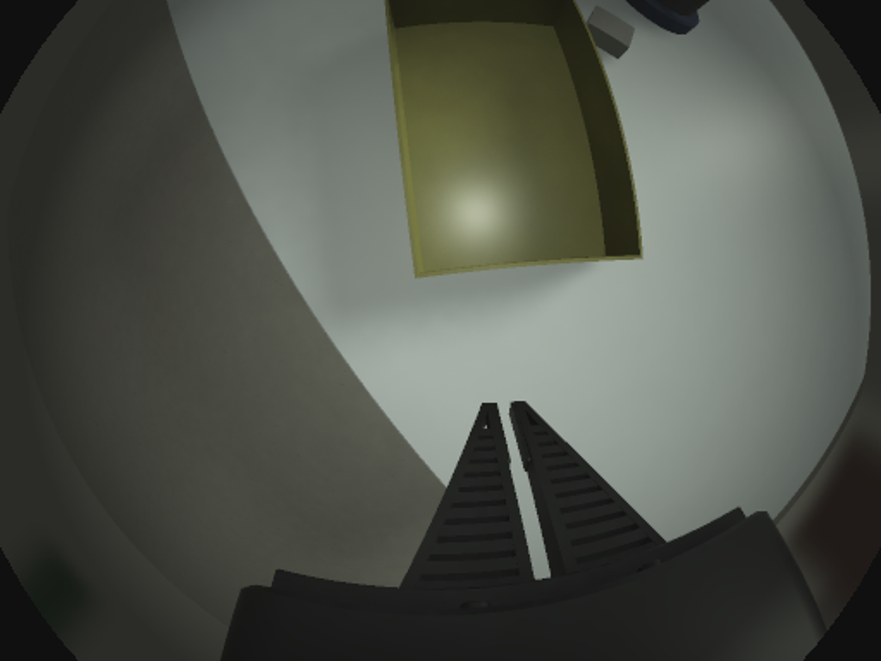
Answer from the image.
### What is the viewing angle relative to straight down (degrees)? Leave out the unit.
12

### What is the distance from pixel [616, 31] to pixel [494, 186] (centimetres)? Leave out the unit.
16.3

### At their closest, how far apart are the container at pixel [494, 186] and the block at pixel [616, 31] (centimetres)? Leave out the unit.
1.8

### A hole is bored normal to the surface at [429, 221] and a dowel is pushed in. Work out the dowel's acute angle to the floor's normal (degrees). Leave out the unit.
0

